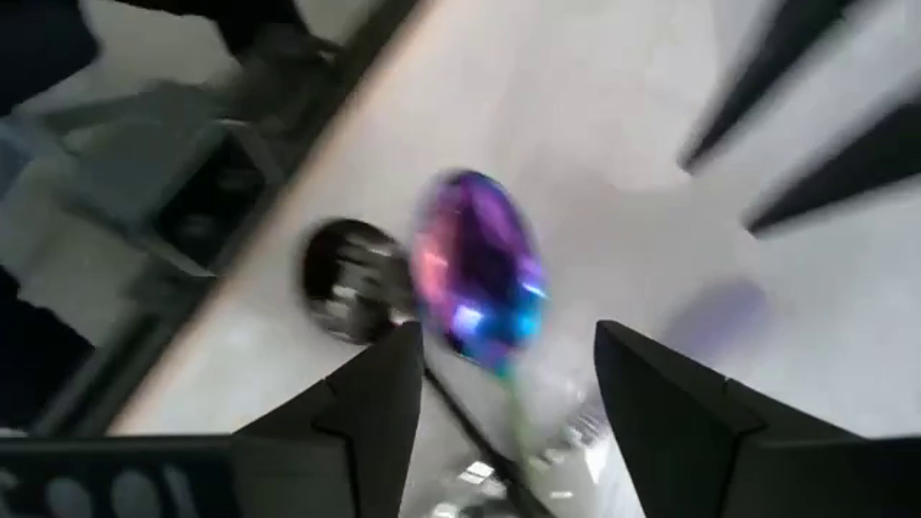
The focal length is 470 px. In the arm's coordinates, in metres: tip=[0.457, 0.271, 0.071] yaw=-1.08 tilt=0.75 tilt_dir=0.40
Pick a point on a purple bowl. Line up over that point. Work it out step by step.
Purple bowl: pixel (479, 274)
Where the gripper would land: (502, 353)
Gap right in the image: about -0.007 m
Gap up in the image: about 0.019 m
Image right, in the arm's axes = (cos(yaw), sin(yaw)) = (cos(-1.08), sin(-1.08)) = (0.471, -0.882)
Image up, in the arm's axes = (-sin(yaw), cos(yaw)) = (0.882, 0.471)
Move = gap right * image right + gap up * image up = -0.007 * (0.471, -0.882) + 0.019 * (0.882, 0.471) = (0.013, 0.015) m
New position = tip + move = (0.457, 0.271) + (0.013, 0.015) = (0.470, 0.286) m
Distance to move = sqrt(0.013^2 + 0.015^2) = 0.01985 m
Lined up before the move (within 0.02 m)? 0.01985 < 0.02, so yes
